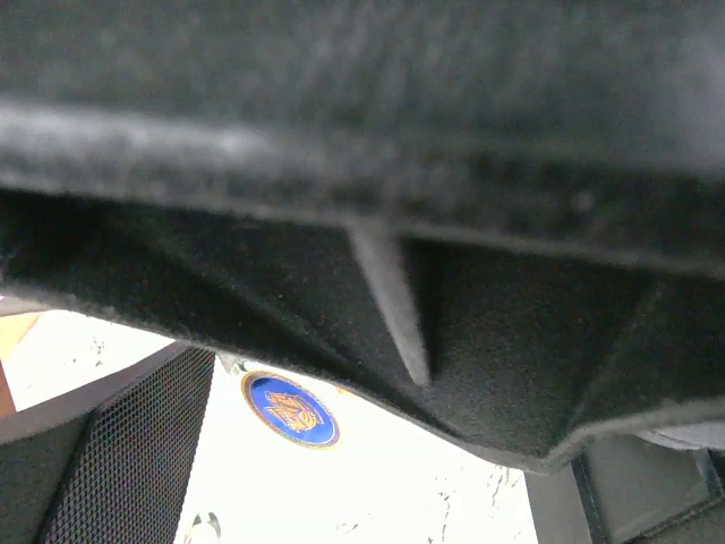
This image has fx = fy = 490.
The camera sees the blue-and-gold round emblem seen at column 291, row 408 at a depth of 0.270 m.
Measured point to point, the blue-and-gold round emblem seen at column 291, row 408 and the spot at column 71, row 510 are 0.198 m apart.
The distance between the lens and the spot at column 360, row 427 is 0.258 m.
Relative to the camera, the spot at column 108, row 356 sits at a depth of 0.319 m.
